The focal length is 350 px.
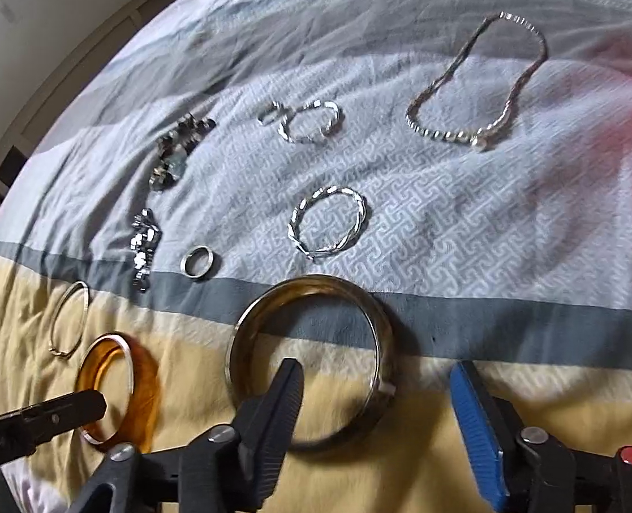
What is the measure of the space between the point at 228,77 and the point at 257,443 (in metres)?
0.317

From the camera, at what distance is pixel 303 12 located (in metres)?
0.326

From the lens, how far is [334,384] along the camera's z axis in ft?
0.427

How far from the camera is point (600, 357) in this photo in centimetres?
9.3

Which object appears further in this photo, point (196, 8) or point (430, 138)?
point (196, 8)

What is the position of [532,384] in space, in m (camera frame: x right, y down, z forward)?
(0.075, 0.045, 0.100)

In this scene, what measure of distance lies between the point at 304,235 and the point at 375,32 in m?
0.197

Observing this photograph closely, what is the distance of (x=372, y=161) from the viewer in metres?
0.175

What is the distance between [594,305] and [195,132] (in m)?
0.286

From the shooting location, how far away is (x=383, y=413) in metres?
0.116

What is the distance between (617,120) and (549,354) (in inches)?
5.91

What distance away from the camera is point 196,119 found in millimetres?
273

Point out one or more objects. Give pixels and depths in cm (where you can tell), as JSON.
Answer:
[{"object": "bed", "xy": [567, 243], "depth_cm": 11.8}, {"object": "brown bangle", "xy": [312, 362]}]

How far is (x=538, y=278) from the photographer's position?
0.116m

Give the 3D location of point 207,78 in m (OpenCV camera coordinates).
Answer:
(-0.116, -0.179, 0.311)

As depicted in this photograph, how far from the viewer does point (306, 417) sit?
5.03 inches

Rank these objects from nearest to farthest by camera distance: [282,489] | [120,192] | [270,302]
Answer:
[282,489]
[270,302]
[120,192]

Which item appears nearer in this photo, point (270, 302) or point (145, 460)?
point (145, 460)
